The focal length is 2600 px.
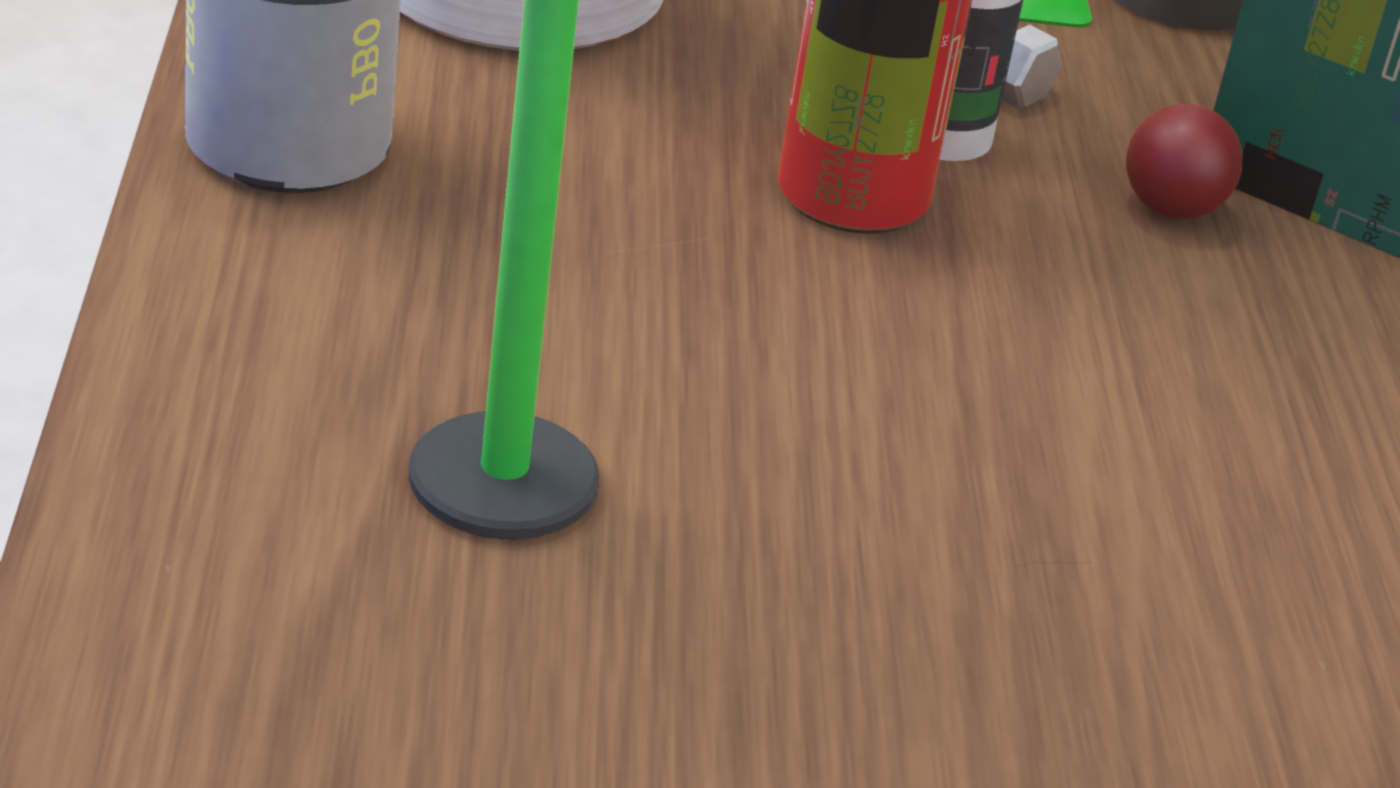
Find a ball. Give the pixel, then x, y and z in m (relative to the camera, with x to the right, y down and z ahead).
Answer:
(1184, 161), at (0.204, -0.098, 1.097)

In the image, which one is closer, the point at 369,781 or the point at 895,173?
the point at 369,781

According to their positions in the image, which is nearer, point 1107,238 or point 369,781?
point 369,781

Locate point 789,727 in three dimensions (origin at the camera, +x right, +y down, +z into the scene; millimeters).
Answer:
(29, 108, 839)

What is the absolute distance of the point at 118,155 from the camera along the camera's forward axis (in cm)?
263.1

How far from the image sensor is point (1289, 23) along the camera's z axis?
3.629 ft

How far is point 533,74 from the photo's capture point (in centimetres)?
81.9

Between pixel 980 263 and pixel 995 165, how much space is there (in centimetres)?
8.3

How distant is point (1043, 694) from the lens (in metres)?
0.868

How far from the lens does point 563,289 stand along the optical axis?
1.027m

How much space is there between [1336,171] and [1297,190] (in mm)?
21

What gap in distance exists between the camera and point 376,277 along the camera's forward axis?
1018mm

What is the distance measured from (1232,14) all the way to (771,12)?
23.0 centimetres

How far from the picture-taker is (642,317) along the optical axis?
3.340ft

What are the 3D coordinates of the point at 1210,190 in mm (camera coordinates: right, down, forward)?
(216, -86, 1102)

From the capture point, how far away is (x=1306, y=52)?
3.634ft

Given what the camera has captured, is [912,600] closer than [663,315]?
Yes

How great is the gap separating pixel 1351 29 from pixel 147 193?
19.79 inches
